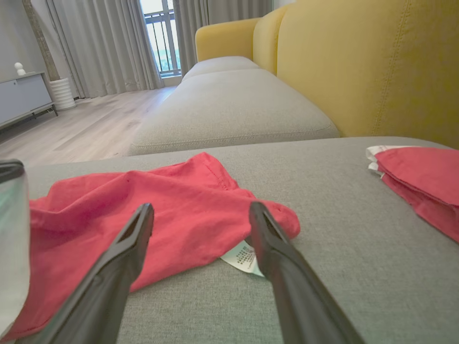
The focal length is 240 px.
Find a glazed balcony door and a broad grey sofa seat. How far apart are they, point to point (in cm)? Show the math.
Glazed balcony door: at (164, 37), depth ≈ 329.5 cm
Broad grey sofa seat: at (235, 110), depth ≈ 63.5 cm
Gap in the image plane ≈ 203.0 cm
Depth gap = 329.5 - 63.5 = 266.0 cm
Total distance = sqrt(gap in the image plane^2 + depth gap^2) = sqrt(203.0^2 + 266.0^2) = 334.6 cm
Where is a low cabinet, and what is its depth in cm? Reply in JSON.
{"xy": [11, 97], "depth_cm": 214.3}
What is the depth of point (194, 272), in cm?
18.9
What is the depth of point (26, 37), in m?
2.705
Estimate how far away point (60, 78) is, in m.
2.996
